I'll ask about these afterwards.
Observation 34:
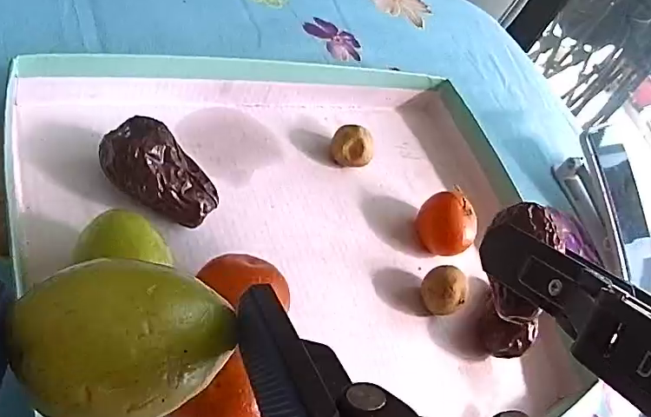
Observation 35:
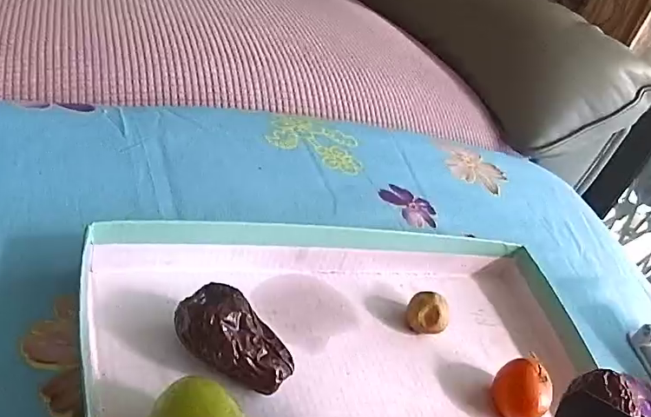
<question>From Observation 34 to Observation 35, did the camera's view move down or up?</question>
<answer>up</answer>
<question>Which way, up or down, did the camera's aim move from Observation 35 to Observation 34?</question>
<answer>down</answer>
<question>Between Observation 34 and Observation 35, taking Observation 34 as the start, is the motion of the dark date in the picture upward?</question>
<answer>no</answer>
